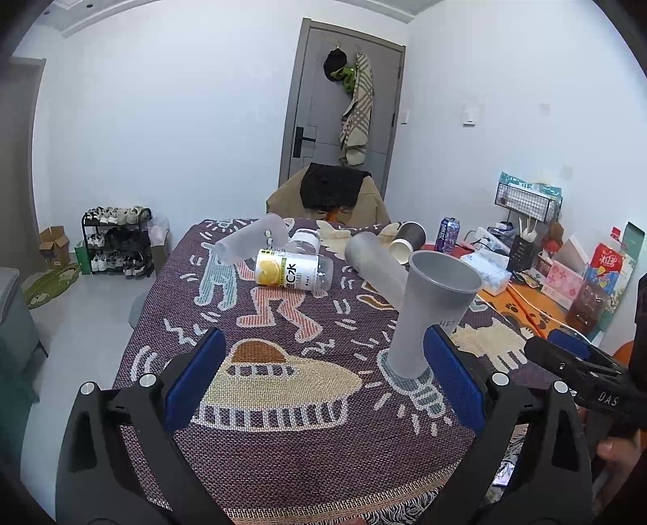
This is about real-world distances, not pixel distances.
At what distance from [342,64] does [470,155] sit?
45.64 inches

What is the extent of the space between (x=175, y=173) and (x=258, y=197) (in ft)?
2.259

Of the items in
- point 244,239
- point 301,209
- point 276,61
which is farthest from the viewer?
point 276,61

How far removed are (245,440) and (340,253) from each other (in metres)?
0.490

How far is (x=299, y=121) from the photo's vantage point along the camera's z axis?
5.372 feet

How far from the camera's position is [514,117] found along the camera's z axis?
76.8 centimetres

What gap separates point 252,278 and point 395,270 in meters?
0.268

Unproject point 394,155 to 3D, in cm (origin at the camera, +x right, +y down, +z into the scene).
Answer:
(58.9, -85.6, 187.7)

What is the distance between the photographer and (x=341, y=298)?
0.438m

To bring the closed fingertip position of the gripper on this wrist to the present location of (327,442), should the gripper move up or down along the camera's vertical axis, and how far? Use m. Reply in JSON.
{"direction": "down", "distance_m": 0.146}

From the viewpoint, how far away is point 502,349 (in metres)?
0.330

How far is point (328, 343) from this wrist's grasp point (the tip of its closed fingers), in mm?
217

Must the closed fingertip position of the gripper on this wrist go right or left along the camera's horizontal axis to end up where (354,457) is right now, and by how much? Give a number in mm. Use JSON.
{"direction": "right", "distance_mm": 30}

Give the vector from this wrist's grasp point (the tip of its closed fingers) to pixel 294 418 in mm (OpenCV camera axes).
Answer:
(-30, 130, 86)

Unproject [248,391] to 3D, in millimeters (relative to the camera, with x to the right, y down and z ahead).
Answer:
(-83, 146, 238)

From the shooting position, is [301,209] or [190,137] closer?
[301,209]

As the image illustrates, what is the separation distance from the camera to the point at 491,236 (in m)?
0.809

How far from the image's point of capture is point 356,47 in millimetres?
1428

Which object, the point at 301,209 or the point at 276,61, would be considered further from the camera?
the point at 276,61

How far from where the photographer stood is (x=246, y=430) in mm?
193

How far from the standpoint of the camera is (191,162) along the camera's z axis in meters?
1.558

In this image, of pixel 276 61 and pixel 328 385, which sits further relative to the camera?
pixel 276 61

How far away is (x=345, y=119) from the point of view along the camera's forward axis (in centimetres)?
166.6

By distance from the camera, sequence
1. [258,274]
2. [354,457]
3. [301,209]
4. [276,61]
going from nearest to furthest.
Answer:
[354,457]
[258,274]
[301,209]
[276,61]

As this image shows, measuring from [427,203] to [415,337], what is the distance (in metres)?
1.480

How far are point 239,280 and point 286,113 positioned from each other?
1.593m

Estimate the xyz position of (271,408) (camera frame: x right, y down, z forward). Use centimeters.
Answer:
(-5.5, 15.9, 22.5)
